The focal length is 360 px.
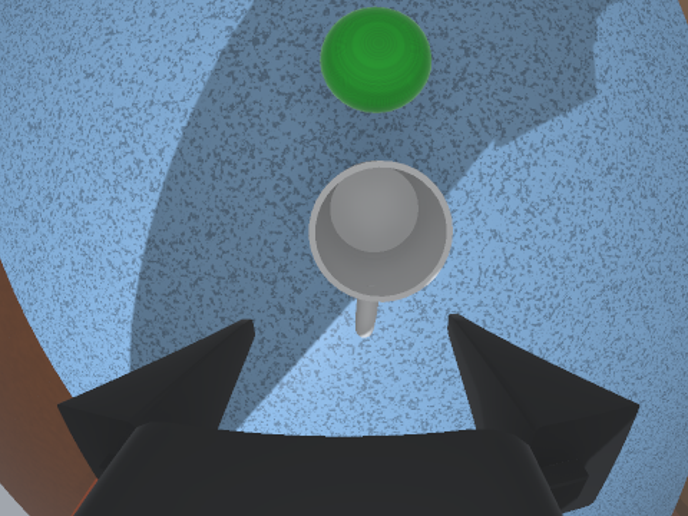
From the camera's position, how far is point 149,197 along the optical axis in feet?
0.834

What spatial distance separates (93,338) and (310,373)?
0.223 meters

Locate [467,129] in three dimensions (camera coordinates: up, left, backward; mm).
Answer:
(91, -86, -231)

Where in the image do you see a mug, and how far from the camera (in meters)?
(380,234), 0.250 meters

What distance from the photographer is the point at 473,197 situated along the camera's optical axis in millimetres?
244

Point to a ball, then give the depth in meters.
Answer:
[376,59], 0.163 meters

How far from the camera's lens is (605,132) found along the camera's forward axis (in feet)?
0.731

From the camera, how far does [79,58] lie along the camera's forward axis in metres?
0.223

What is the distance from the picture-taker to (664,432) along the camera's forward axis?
309mm

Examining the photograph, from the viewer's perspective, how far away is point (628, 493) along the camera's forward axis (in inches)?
13.56

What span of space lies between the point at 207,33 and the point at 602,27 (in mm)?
317

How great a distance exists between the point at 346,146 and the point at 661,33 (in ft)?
1.049

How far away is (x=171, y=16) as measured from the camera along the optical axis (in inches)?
8.46

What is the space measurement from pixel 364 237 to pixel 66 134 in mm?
281

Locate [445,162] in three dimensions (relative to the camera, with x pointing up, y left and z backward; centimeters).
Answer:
(6.7, -7.0, -23.9)

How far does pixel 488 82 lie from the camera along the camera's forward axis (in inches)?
8.70
